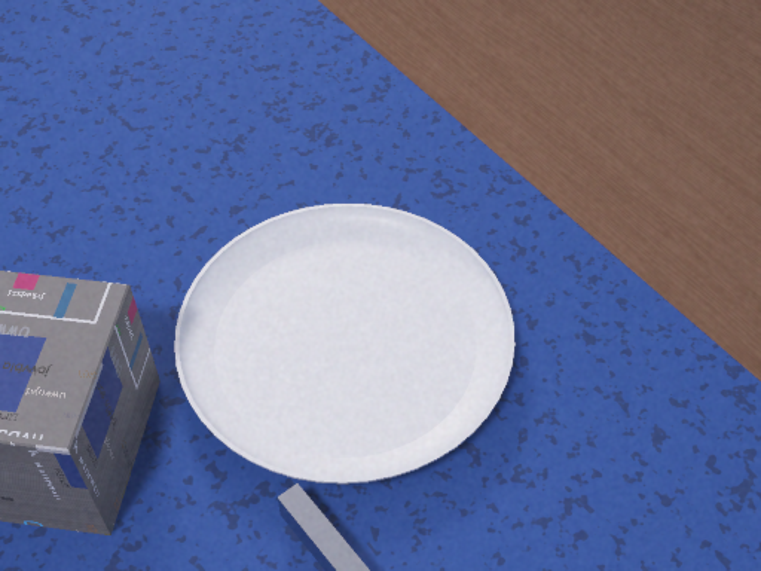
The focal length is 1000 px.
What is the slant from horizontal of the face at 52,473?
~90 degrees

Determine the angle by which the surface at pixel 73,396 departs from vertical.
~90 degrees

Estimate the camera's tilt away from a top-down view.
~38 degrees

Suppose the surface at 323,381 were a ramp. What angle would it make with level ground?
~0 degrees

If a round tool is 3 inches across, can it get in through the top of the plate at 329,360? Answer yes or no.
yes

